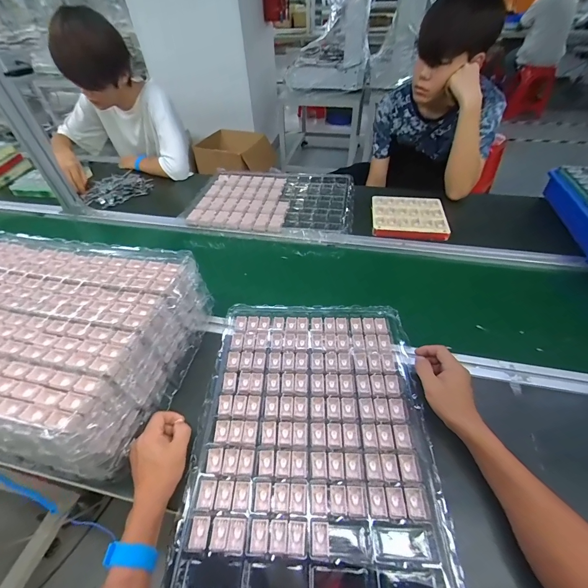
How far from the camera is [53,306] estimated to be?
0.521 m

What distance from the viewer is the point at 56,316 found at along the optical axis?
1.659ft

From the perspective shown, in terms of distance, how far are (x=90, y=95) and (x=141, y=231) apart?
562 mm

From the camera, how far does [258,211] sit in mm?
900

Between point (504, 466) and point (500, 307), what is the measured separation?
0.618 m

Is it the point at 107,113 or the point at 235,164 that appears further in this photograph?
the point at 235,164

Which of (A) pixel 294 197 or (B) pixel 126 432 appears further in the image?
(A) pixel 294 197

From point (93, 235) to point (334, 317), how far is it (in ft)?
2.843

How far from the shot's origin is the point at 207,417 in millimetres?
481

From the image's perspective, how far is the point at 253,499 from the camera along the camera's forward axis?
1.361 ft

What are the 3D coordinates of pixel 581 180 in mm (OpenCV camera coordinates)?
(784, -310, 810)

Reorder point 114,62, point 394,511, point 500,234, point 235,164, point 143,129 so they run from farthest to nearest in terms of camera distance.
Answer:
point 235,164
point 143,129
point 114,62
point 500,234
point 394,511

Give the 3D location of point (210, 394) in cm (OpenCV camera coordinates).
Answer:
(-14.3, 17.2, 50.8)

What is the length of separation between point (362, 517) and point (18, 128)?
1.170 m

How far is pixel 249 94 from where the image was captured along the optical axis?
2.422 m

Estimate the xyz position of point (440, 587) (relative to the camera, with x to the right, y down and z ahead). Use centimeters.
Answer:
(17.5, 34.9, 35.5)

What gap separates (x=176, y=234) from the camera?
902 millimetres

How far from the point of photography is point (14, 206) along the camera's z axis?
1075 millimetres

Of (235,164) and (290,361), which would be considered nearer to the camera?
(290,361)

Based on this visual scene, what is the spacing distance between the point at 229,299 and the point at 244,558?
68.1 cm

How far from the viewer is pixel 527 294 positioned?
2.621 ft

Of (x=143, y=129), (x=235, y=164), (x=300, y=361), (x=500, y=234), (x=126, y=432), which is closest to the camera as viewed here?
(x=126, y=432)

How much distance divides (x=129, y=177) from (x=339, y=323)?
991 millimetres
